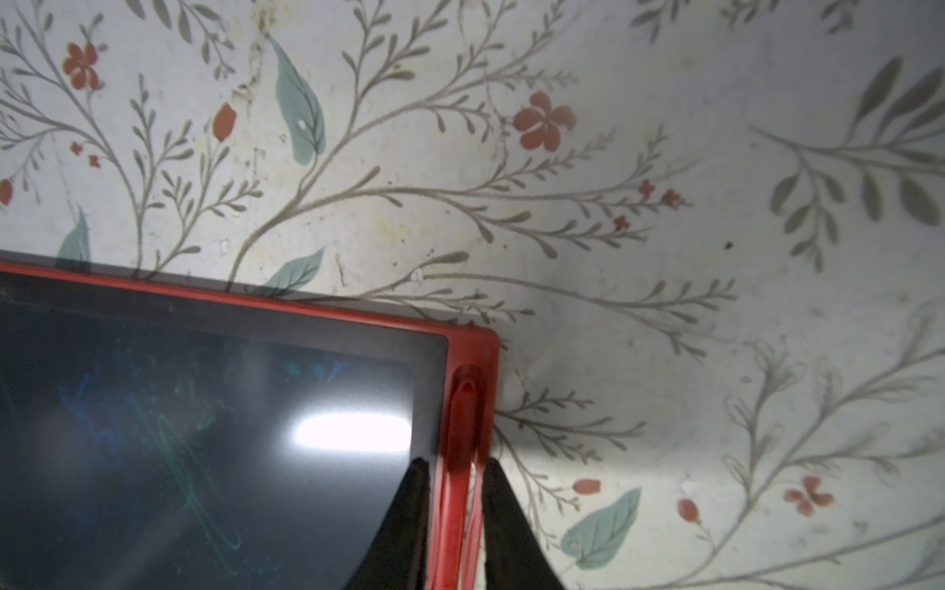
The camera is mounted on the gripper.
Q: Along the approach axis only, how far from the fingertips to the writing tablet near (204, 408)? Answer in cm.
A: 2.2 cm or so.
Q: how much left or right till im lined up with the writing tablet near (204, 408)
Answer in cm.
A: Probably 8.8 cm to the left.
